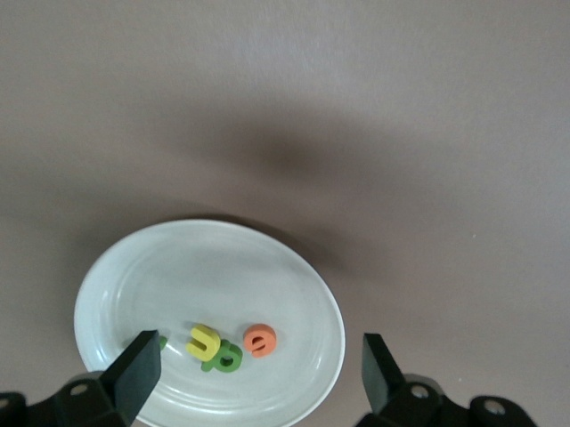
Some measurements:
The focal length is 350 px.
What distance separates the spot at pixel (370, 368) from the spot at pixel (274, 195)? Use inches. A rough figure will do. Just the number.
5

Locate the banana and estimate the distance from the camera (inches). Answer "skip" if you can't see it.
skip

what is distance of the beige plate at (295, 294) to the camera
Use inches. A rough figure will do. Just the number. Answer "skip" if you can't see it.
10

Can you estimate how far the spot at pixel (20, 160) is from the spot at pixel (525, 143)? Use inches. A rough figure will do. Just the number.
14

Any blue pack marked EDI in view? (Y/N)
N

